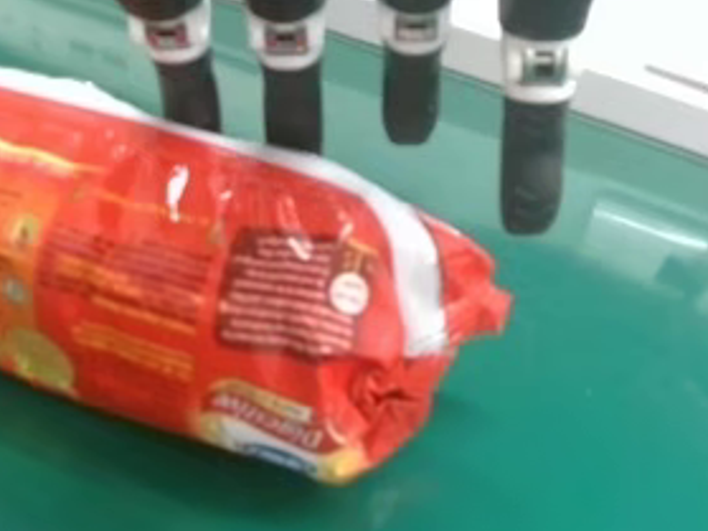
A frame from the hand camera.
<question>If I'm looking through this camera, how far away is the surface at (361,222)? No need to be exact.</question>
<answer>approx. 6 in</answer>
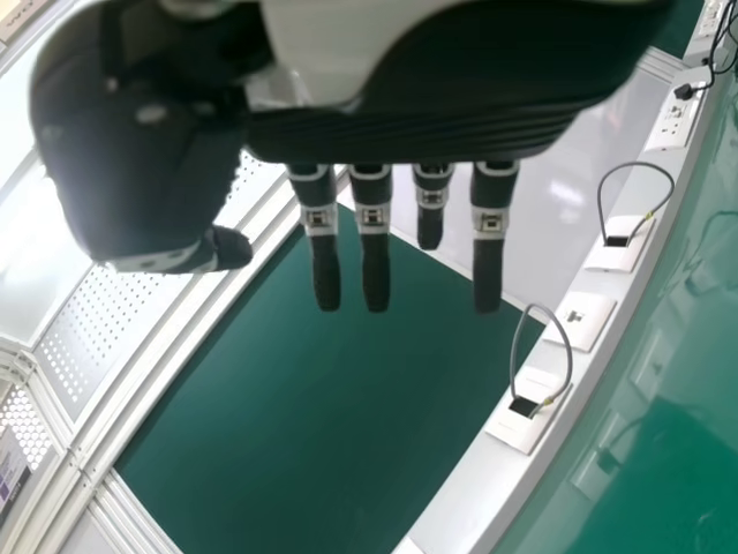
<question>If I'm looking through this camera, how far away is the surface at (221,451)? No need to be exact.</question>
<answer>approx. 25 in</answer>
